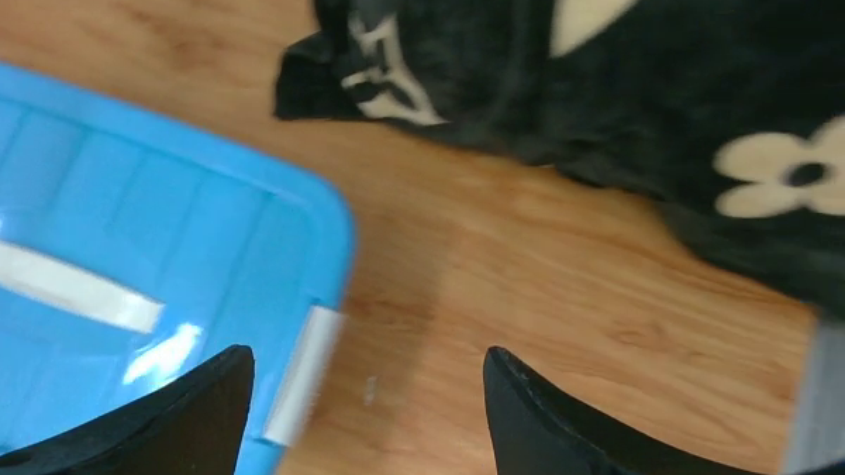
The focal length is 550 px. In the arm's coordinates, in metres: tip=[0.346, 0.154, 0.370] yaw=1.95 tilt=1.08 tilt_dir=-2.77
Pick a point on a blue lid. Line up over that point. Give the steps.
Blue lid: at (223, 236)
Going straight down, the gripper lands at: (375, 392)
Offset right in the image ≈ -0.094 m
Offset up in the image ≈ 0.089 m
Image right, in the arm's axes = (cos(yaw), sin(yaw)) = (cos(1.95), sin(1.95)) = (-0.370, 0.929)
Image up, in the arm's axes = (-sin(yaw), cos(yaw)) = (-0.929, -0.370)
Move = offset right × image right + offset up × image up = -0.094 × (-0.370, 0.929) + 0.089 × (-0.929, -0.370) = (-0.048, -0.120) m
Target = tip + move = (0.346, 0.154) + (-0.048, -0.120) = (0.298, 0.034) m
Distance to move = √((-0.048)² + (-0.120)²) = 0.129 m
Lined up already (within 0.02 m)? 0.129 ≥ 0.02, so no
